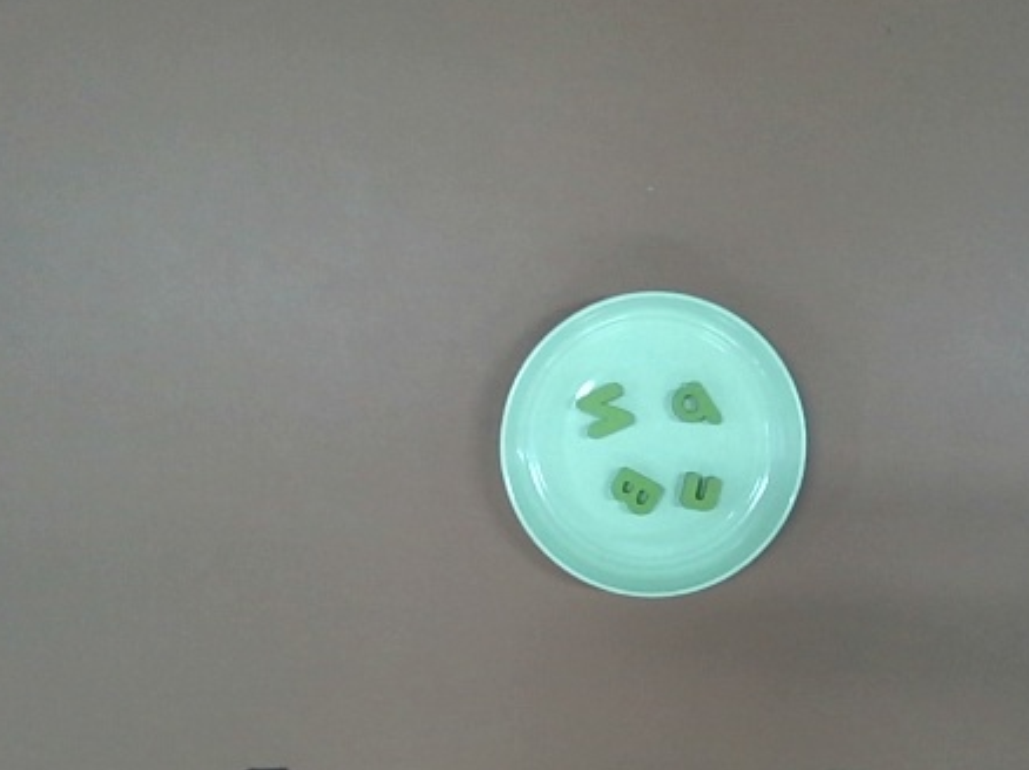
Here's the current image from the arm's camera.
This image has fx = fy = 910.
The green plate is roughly 199 mm across.
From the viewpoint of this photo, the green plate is 614 mm away.
